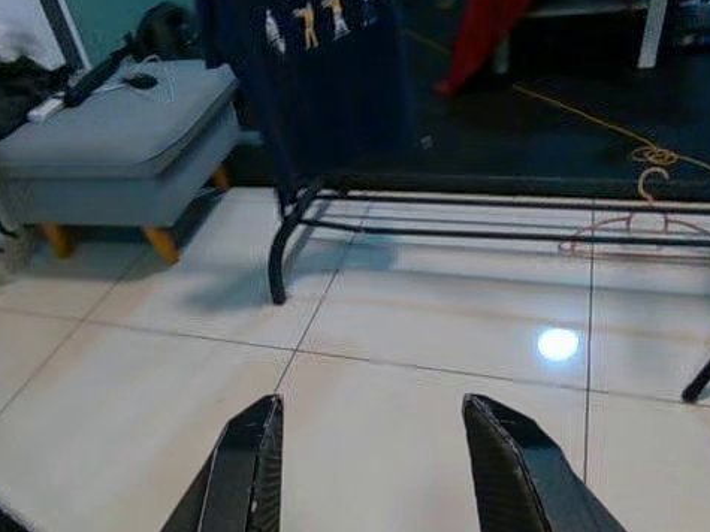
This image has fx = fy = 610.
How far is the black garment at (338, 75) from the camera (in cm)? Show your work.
Real size ≈ 28.9 cm
Edge pixels: (244, 91), (405, 65)
Size in the image = √((405 - 244)² + (91 - 65)²) = 163 px
Distance from the camera = focal length · real size / size in the image = 610 · 28.9 / 163 = 108.2 cm
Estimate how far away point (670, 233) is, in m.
1.282
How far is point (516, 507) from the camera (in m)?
0.082
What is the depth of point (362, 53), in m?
1.041
